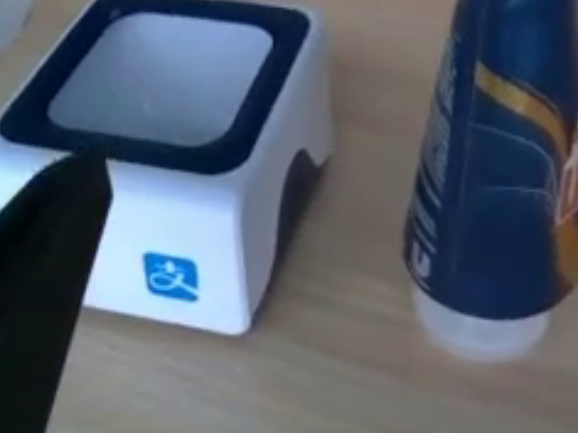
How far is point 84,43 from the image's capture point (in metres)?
0.306

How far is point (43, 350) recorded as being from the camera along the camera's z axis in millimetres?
97

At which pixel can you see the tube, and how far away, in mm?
(517, 57), 175 mm

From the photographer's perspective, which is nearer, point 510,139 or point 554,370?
point 510,139

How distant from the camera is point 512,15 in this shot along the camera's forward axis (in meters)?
0.168

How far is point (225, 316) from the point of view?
265 mm

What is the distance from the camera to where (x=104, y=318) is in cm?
29.1

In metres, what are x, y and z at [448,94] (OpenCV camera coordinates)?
(0.040, -0.030, 0.197)

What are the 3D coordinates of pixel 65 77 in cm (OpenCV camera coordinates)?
(-7.8, -4.9, 29.3)

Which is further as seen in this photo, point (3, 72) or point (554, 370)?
point (3, 72)

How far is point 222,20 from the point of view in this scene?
30.9 centimetres

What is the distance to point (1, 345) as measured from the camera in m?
0.087

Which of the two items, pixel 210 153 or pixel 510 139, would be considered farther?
pixel 210 153

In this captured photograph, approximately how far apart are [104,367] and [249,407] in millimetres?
52

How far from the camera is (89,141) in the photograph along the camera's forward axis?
10.49 inches

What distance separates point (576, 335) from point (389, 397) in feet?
0.231

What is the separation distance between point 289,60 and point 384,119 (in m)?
0.101

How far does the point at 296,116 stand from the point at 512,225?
10.2cm
